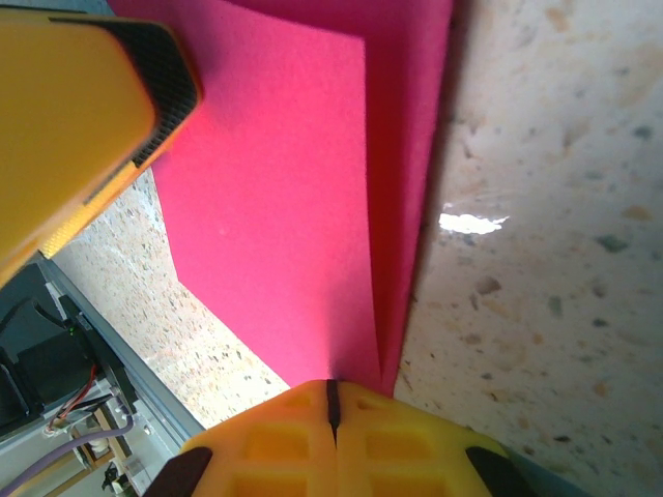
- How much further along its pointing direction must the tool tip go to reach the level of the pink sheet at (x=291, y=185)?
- 0.5 cm
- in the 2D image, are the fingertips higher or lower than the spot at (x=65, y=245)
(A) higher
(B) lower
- (B) lower
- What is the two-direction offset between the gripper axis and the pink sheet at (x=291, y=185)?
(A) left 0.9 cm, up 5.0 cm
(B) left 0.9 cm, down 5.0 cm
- (A) left 0.9 cm, up 5.0 cm
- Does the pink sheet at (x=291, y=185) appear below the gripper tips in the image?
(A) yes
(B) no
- (B) no
